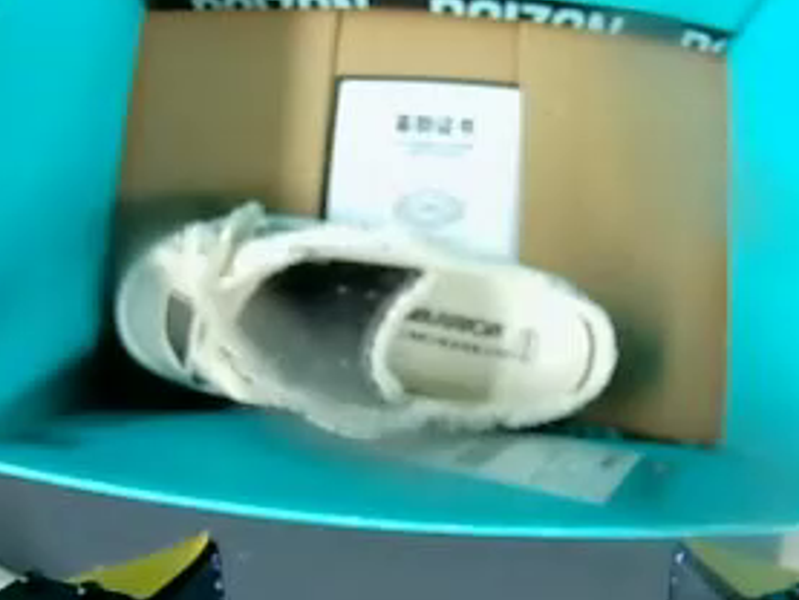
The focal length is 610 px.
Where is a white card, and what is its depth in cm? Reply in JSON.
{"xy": [419, 160], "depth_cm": 34.5}
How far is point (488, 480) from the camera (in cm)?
23.5
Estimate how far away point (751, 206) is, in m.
0.32
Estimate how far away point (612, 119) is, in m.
0.34
